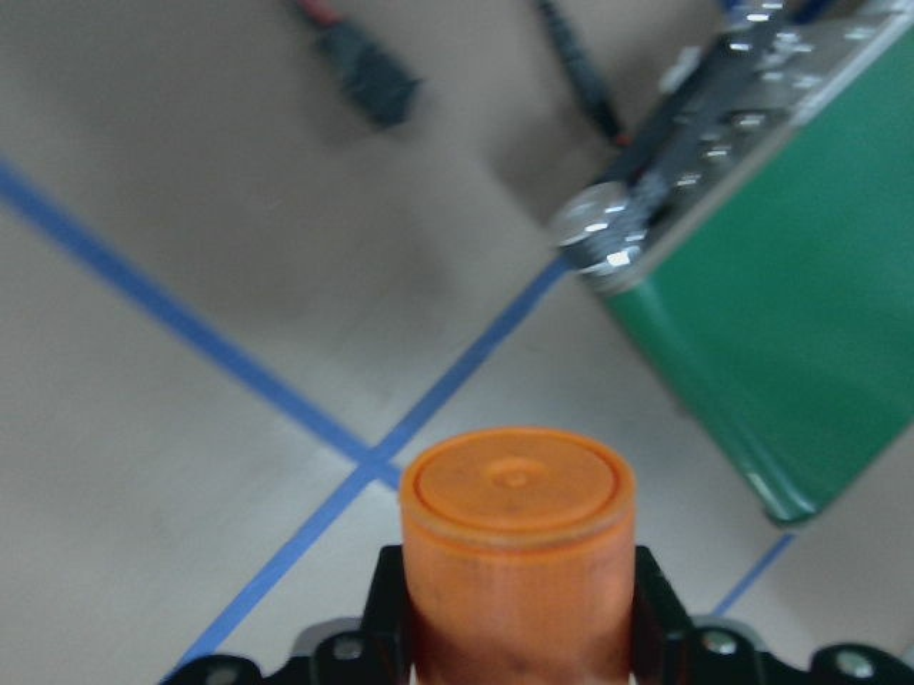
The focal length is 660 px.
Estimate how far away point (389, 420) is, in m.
0.284
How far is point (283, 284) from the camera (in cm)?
25.2
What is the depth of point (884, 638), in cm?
46.5
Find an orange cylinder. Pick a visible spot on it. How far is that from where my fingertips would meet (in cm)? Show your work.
Where the fingertips would meet: pixel (512, 582), depth ≈ 16.0 cm
Orange cylinder: pixel (519, 514), depth ≈ 12.0 cm
Ahead = object depth - fingertip depth = 12.0 - 16.0 = -4.0 cm
Right of the fingertips ≈ -0.2 cm
Down from the fingertips ≈ -2.7 cm
Straight-line distance = √(ahead² + right² + down²) = √((-4.0)² + (-0.2)² + (-2.7)²) = 4.8 cm
